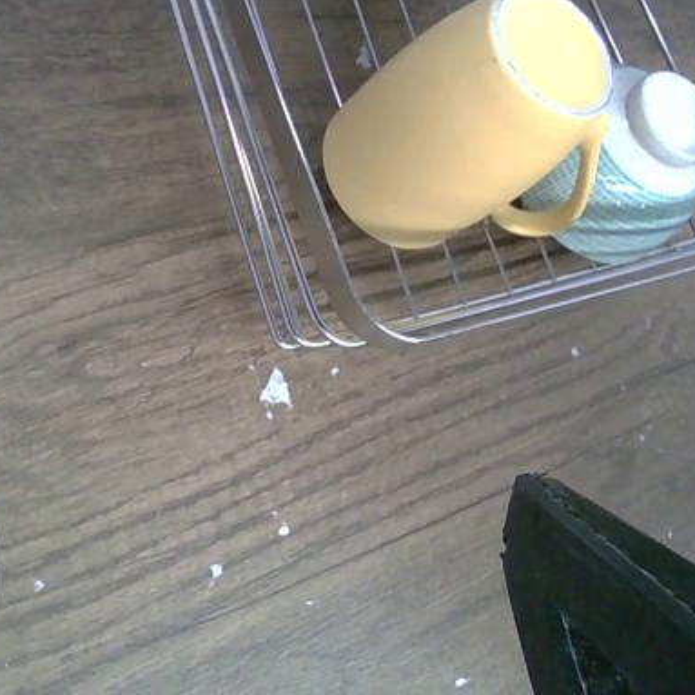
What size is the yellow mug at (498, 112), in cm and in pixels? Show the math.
Real span ≈ 11.3 cm
Endpoints: (327, 130), (607, 102)
Span in pixels = √((607 − 327)² + (130 − 102)²) = 281 px
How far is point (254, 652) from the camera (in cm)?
27.9
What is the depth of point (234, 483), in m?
0.297
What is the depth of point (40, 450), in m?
0.275
